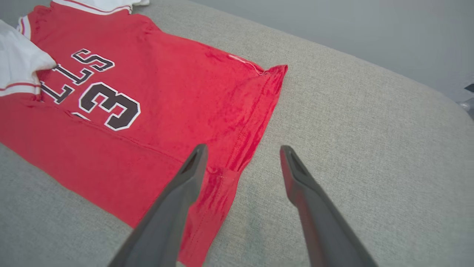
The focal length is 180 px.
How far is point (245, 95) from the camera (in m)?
0.238
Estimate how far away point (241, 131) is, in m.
0.219
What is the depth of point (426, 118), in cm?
25.7
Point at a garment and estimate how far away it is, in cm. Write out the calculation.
Location: (177, 96)
Edge pixels: (77, 193), (157, 26)
Span in the image = √((157 − 77)² + (193 − 26)²) = 185 px
Physical span ≈ 25.9 cm
Depth = focal length × physical span ÷ span in the image = 180 × 25.9 ÷ 185 = 25.2 cm
